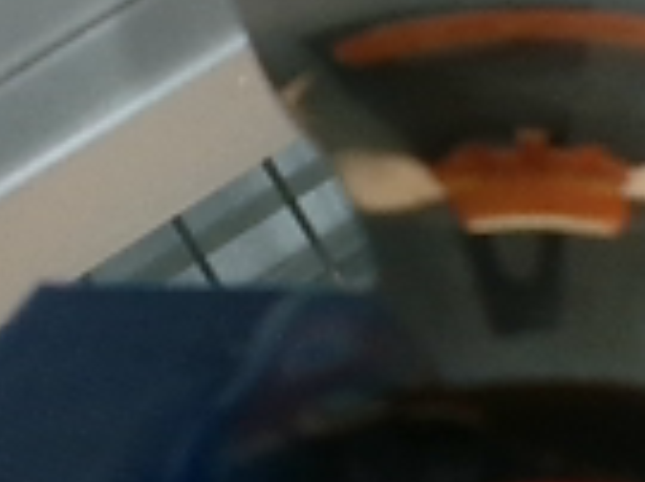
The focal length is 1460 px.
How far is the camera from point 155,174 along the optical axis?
0.151m

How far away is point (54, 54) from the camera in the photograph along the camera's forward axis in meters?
0.139

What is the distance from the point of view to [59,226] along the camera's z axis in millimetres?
150

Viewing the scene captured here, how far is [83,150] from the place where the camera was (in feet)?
0.469

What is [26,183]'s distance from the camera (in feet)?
0.469

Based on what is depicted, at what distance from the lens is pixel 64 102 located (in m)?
0.141

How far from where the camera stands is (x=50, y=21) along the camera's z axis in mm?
138
